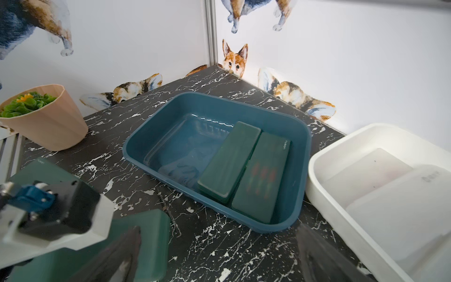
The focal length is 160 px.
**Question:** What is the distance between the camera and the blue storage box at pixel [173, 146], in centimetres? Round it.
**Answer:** about 41 centimetres

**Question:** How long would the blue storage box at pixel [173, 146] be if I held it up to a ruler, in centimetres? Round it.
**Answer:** about 36 centimetres

